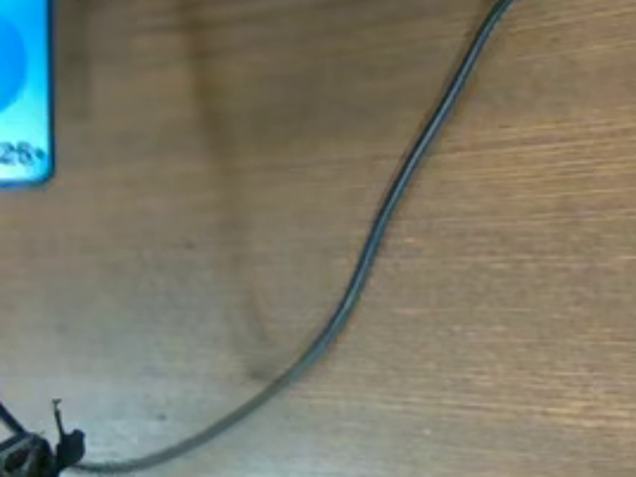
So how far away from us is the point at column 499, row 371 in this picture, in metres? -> The camera is 0.298 metres from the point at column 499, row 371.
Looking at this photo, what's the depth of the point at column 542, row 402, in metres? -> It's about 0.289 metres away.
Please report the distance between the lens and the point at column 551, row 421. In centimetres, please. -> I'd estimate 28.7 centimetres.
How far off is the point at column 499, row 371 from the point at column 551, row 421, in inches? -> Approximately 1.1 inches.
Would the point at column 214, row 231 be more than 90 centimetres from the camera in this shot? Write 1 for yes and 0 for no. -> 0
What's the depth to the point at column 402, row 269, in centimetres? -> Approximately 32.0 centimetres.
